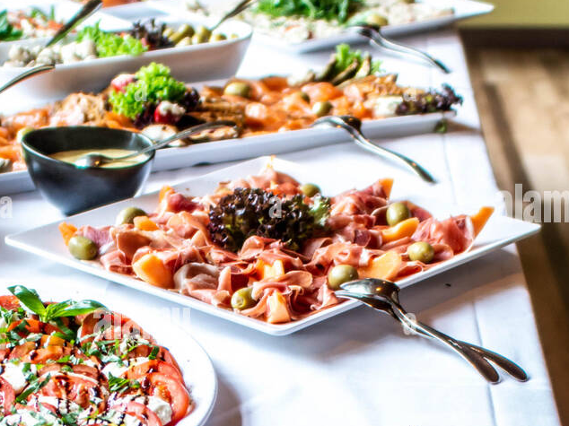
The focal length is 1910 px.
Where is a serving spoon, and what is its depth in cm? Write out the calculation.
Position in the image: (414, 326)
Opposite edges: (346, 281), (524, 380)
Span in pixels = √((524 − 346)² + (380 − 281)²) = 204 px
Actual span ≈ 17.4 cm
Depth = focal length × actual span ÷ span in pixels = 1910 × 17.4 ÷ 204 = 162.9 cm
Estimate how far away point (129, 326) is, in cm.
161.0
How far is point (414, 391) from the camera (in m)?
1.561
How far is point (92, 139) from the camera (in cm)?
199.6
